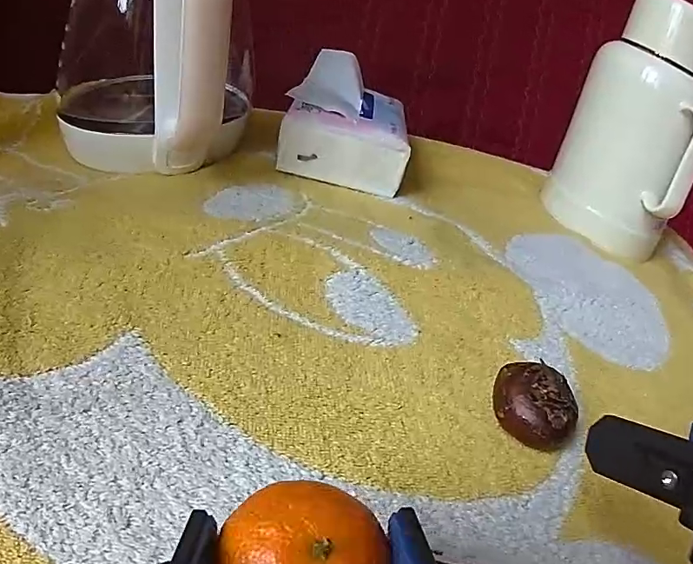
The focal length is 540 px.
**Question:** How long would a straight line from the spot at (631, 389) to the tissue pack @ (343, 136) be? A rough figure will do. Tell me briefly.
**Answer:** Best guess: 25 cm.

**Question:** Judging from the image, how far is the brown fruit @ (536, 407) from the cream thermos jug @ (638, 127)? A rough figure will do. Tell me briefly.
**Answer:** The distance is about 31 cm.

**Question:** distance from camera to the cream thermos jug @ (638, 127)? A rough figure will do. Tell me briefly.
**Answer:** I'd say 39 cm.

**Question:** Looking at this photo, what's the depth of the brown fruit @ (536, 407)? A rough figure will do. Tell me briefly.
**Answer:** Maybe 21 cm.

